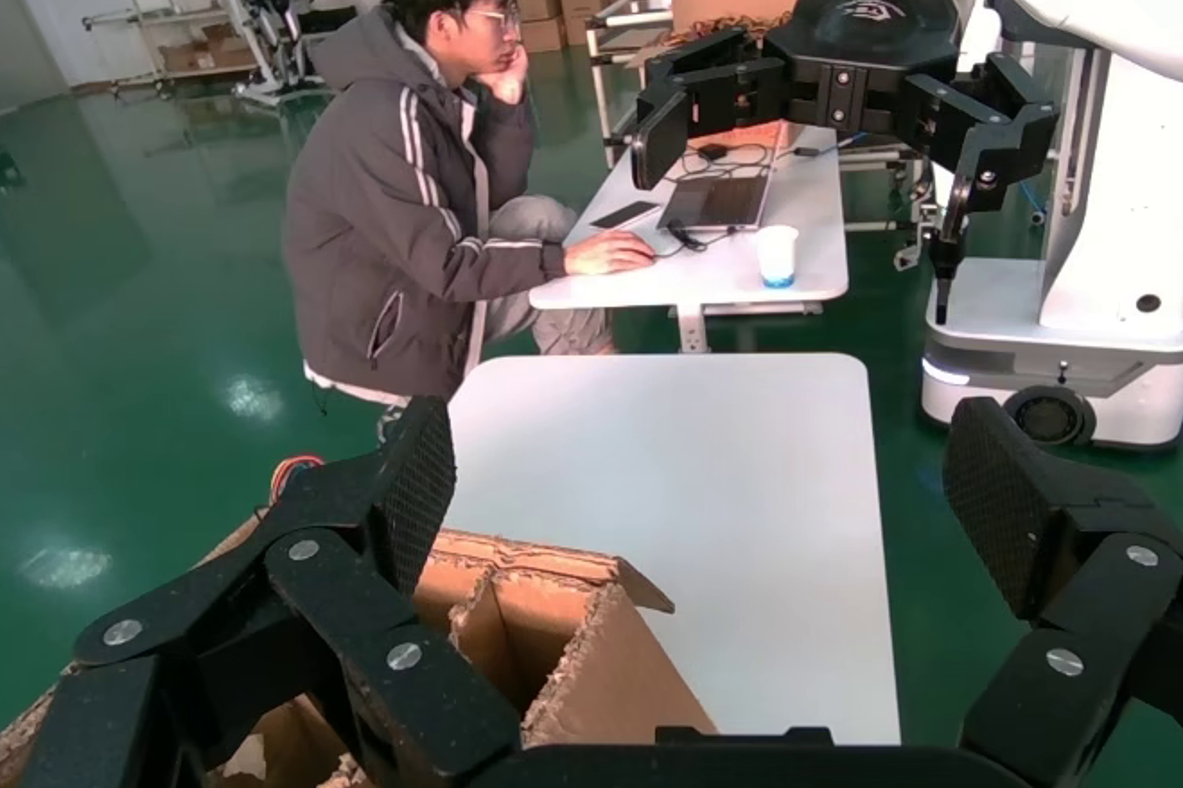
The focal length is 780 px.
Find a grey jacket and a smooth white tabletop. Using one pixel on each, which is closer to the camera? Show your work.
Grey jacket: at (415, 178), depth ≈ 142.1 cm
Smooth white tabletop: at (686, 481), depth ≈ 90.5 cm
Comparison: 90.5 < 142.1
Closer to the camera: smooth white tabletop
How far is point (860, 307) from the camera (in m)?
2.543
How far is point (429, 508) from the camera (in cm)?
14.1
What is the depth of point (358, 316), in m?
1.564
